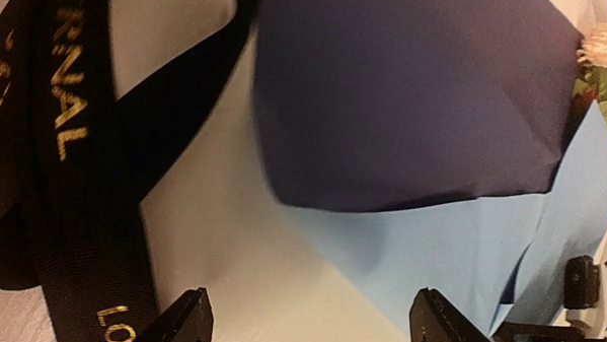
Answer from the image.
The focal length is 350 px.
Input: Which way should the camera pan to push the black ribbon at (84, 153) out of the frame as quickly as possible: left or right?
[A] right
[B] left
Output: A
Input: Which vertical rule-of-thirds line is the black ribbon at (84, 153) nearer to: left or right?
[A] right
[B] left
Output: B
